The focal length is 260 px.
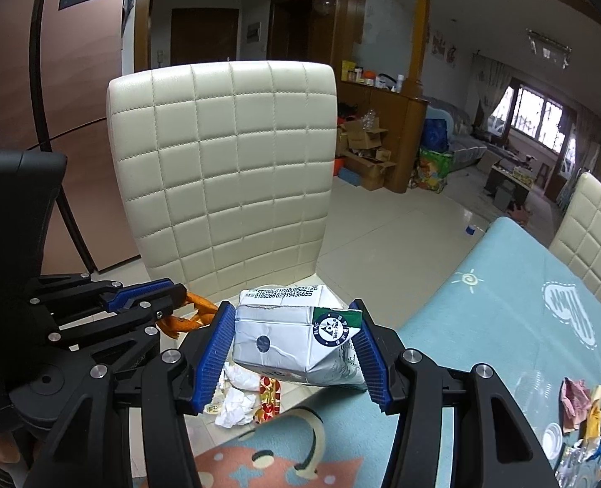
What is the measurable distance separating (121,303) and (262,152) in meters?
0.333

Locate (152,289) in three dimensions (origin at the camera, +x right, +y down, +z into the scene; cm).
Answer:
(-10.1, 3.1, 15.3)

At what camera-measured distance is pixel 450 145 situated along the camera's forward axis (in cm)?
252.0

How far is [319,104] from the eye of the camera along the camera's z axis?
40.2cm

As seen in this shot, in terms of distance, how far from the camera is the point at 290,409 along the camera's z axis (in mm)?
161

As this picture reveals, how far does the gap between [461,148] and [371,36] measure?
1.815 m

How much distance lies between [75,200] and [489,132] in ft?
20.336

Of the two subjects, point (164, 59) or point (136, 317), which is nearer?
point (136, 317)

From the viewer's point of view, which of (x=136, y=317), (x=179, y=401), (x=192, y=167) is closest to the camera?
(x=179, y=401)

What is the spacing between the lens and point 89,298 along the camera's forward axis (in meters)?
0.115

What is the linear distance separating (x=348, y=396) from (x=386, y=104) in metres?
2.216

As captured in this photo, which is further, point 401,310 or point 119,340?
point 401,310

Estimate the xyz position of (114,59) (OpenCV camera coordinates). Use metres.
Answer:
(-0.728, -0.741, 0.615)

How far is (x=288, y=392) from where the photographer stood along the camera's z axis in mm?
417

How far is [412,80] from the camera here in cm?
161.4

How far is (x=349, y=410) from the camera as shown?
0.490 feet

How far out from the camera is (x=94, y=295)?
119mm

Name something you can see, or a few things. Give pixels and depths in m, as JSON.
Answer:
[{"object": "teal patterned cloth", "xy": [501, 333], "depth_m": 0.199}, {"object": "crushed white milk carton", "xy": [292, 341], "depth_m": 0.098}]
